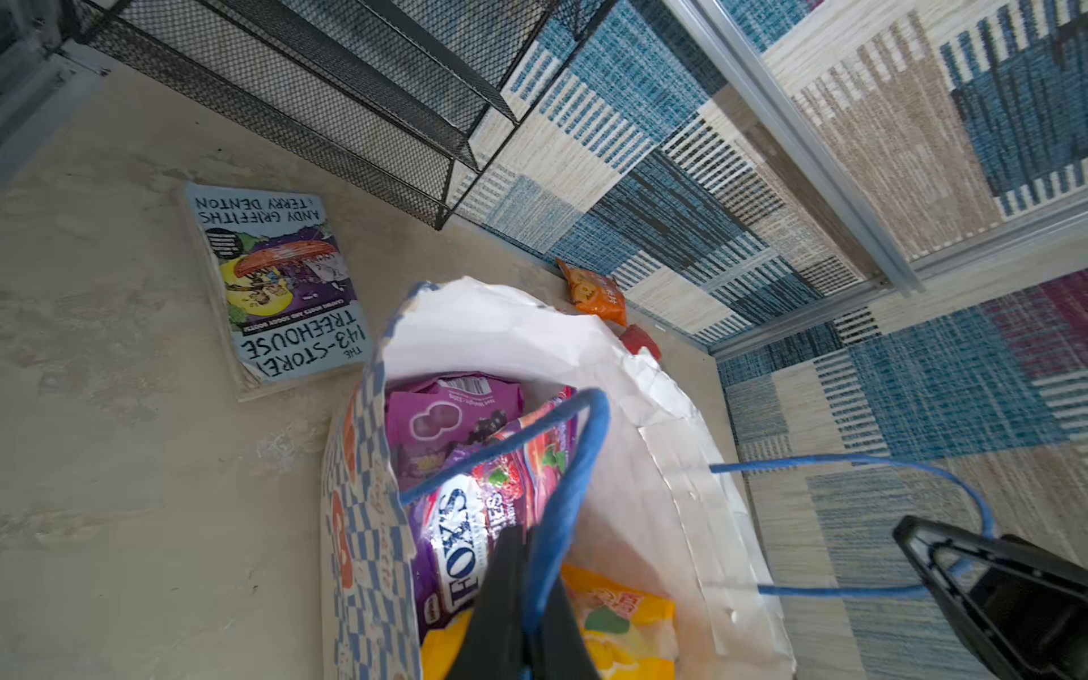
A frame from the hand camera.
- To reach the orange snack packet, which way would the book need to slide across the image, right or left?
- right
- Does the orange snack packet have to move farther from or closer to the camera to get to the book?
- closer
